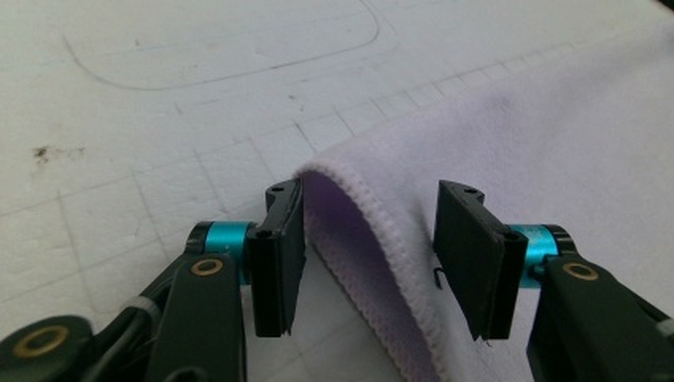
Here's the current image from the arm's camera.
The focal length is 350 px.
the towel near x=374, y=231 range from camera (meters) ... 0.09
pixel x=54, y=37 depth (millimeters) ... 129
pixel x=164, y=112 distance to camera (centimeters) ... 12
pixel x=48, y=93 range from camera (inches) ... 5
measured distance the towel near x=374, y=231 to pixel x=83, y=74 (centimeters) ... 12
